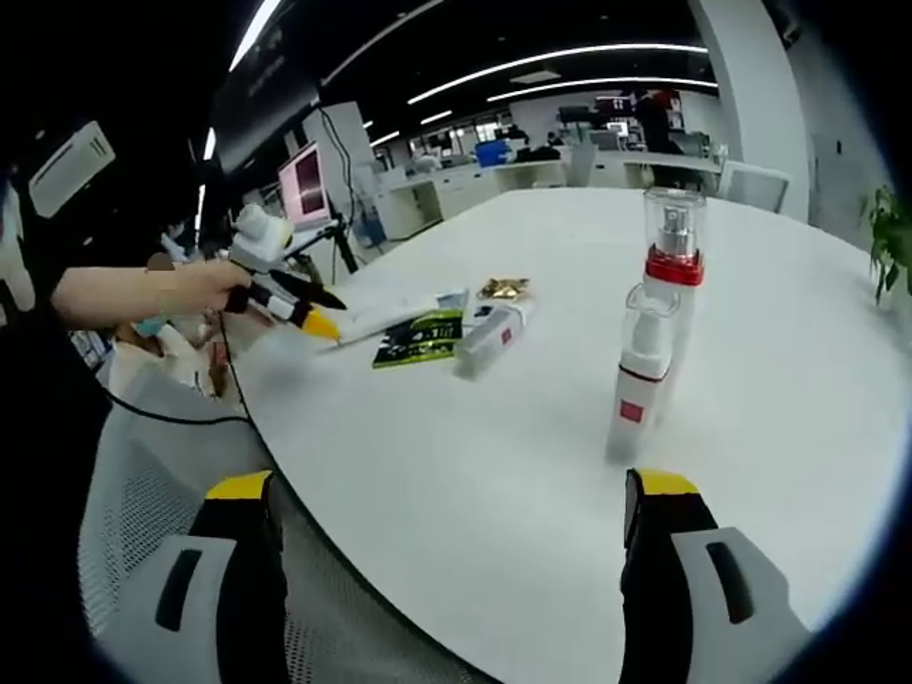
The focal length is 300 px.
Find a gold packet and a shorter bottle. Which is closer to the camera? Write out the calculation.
Gold packet: at (499, 288), depth ≈ 43.6 cm
Shorter bottle: at (644, 366), depth ≈ 13.4 cm
Compare the depths: 13.4 < 43.6
Closer to the camera: shorter bottle
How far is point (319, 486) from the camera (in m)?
0.234
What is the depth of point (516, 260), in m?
0.511
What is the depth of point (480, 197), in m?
2.607
